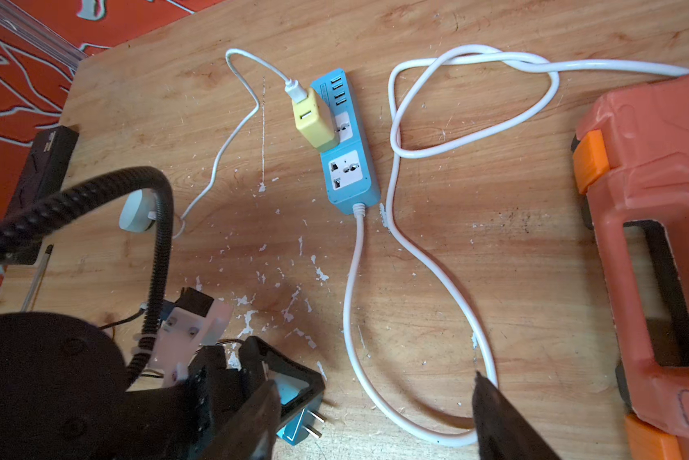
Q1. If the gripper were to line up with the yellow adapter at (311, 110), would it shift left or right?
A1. Looks like left.

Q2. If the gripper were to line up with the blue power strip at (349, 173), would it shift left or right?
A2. Looks like left.

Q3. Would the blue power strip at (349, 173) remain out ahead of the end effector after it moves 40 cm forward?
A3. No

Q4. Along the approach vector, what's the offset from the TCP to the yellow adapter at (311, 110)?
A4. Roughly 22.2 cm ahead of the tips.

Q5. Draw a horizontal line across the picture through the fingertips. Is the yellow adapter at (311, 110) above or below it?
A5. In the picture, the yellow adapter at (311, 110) is above the fingertips.

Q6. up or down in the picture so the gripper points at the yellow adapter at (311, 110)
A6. Up, in the image.

